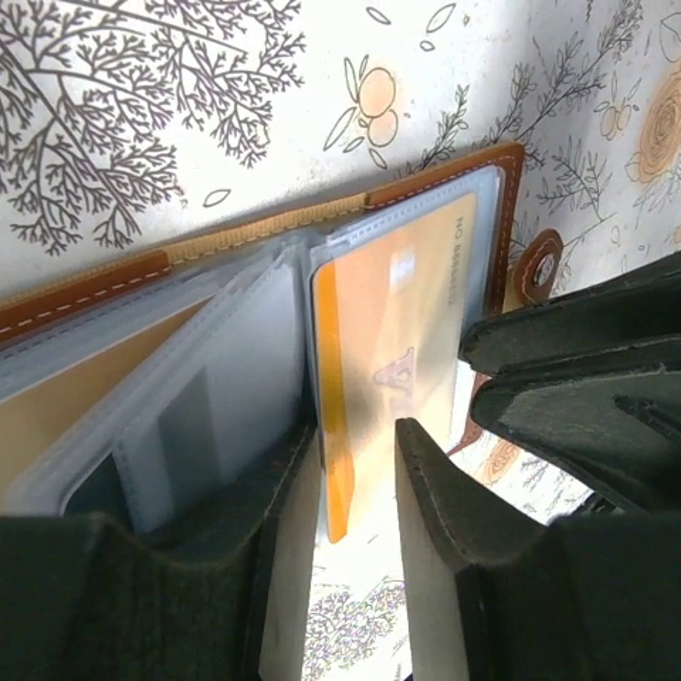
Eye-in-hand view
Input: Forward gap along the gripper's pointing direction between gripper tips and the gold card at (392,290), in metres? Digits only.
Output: 0.020
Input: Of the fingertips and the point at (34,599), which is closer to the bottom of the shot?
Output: the point at (34,599)
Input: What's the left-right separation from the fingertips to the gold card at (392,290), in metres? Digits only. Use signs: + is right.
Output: +0.008
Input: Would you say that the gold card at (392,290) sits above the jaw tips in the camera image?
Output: yes
